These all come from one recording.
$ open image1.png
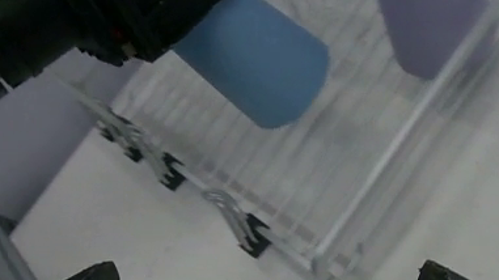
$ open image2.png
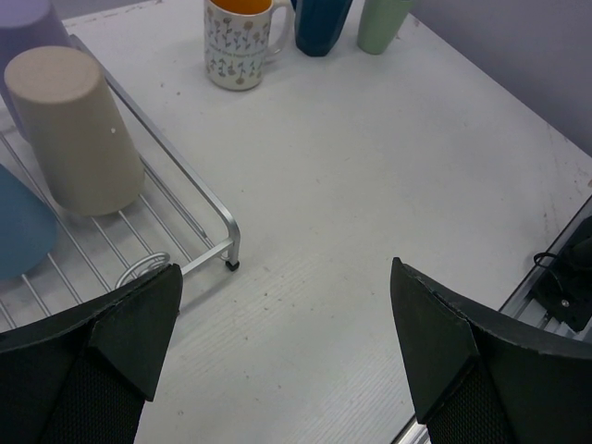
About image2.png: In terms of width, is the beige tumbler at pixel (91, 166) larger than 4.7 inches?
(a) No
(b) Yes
(a) No
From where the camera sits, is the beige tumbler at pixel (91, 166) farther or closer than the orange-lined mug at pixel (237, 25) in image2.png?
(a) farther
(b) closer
(b) closer
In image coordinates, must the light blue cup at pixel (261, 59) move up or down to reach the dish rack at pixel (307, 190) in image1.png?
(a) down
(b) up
(a) down
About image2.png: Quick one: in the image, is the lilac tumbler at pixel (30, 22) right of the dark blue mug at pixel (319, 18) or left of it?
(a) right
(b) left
(b) left
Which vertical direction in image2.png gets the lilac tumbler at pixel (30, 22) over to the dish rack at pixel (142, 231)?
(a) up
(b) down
(b) down
